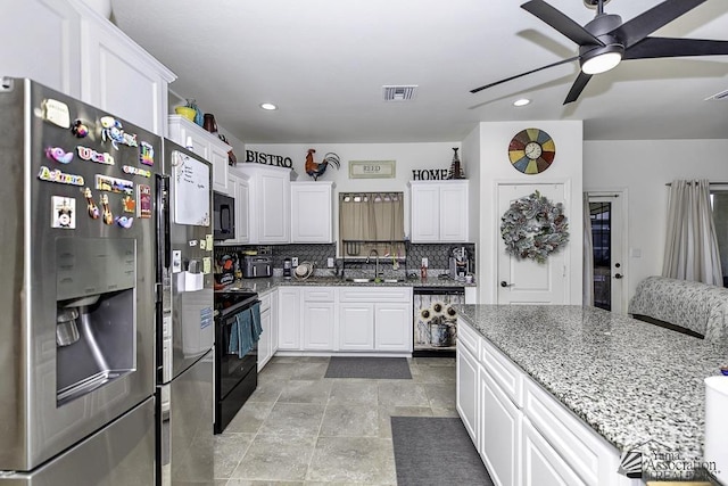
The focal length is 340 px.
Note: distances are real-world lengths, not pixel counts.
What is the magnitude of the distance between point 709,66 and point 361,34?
2.74 meters

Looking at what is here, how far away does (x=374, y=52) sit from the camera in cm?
238

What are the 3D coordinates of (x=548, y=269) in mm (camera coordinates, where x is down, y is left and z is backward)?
(299, -2115, -3889)

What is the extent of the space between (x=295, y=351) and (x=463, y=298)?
214 cm

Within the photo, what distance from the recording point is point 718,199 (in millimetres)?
4586

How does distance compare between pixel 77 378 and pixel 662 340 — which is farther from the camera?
pixel 662 340

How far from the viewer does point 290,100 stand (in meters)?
3.23

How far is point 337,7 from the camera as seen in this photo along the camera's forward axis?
6.26ft

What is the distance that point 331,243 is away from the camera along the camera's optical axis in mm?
4684

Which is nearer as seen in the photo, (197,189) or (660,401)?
(660,401)

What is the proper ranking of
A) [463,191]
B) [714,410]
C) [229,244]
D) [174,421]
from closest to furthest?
[714,410] < [174,421] < [229,244] < [463,191]

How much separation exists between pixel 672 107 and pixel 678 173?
64.4 inches

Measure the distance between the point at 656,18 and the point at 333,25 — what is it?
1619 mm

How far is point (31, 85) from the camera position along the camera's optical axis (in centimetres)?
88

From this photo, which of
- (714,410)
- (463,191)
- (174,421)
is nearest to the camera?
(714,410)

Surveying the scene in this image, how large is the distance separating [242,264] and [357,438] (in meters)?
2.64

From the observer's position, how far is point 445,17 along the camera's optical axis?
2000 mm

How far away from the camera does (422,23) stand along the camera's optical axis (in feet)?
6.73

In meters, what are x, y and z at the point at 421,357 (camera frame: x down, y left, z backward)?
(1.38, -0.69, -4.09)

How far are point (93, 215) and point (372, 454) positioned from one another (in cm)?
213

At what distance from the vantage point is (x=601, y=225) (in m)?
4.66

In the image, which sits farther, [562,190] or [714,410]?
[562,190]

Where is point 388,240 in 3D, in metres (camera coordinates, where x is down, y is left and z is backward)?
(-0.03, -0.34, -4.67)
